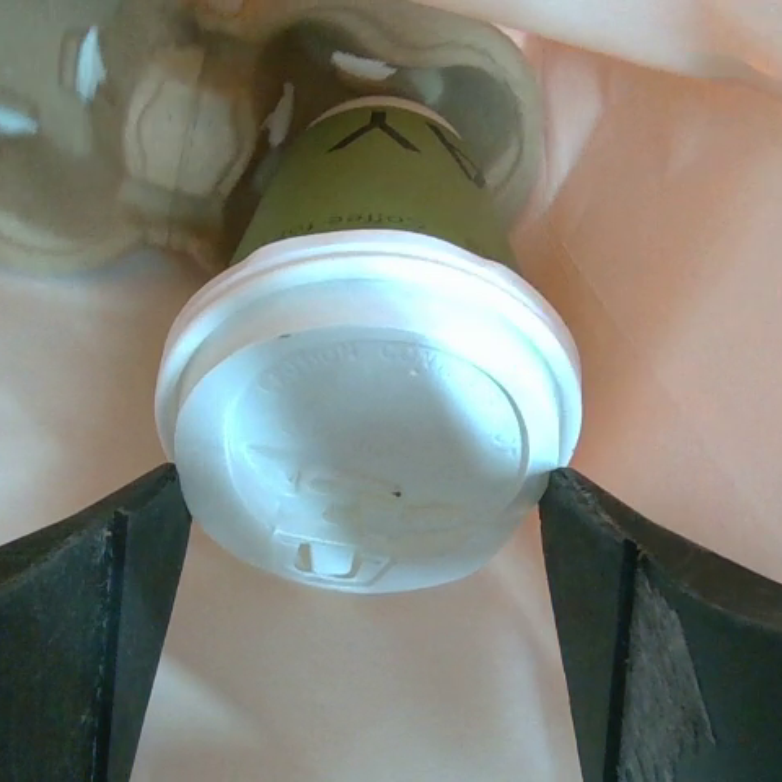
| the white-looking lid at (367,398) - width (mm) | 81 |
